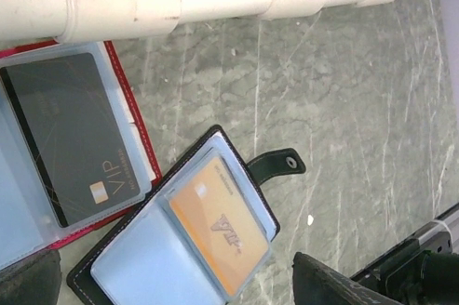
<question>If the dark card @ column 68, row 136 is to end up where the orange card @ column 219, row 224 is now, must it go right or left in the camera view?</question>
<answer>Right</answer>
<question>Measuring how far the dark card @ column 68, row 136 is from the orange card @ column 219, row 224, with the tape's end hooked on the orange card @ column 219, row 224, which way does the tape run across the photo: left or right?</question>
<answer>Left</answer>
